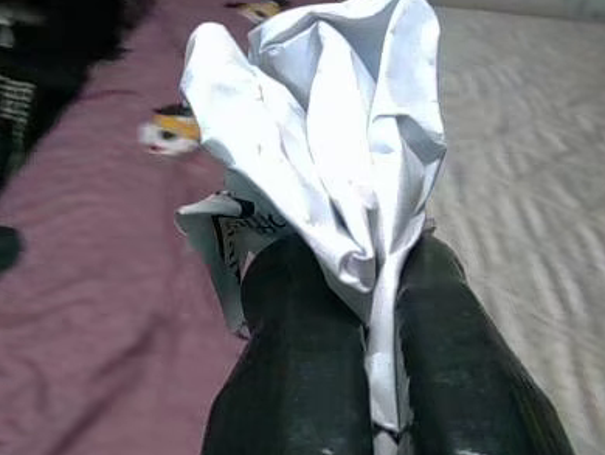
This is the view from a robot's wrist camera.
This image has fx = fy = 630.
From the camera's point of view, is the crumpled white paper at (334, 163) more than 2 in away? yep
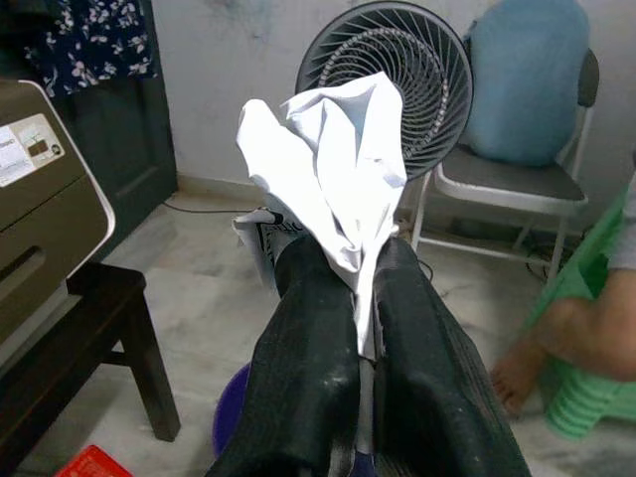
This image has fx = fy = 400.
From the camera's point of view, is the crumpled white paper at (333, 190) more than 1.3 in away? yep
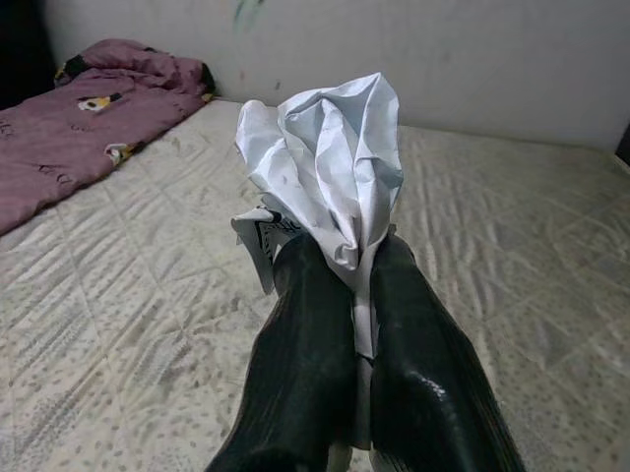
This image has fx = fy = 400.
From the camera's point of view, is the crumpled paper at (330, 162) more than 2 in away? yep
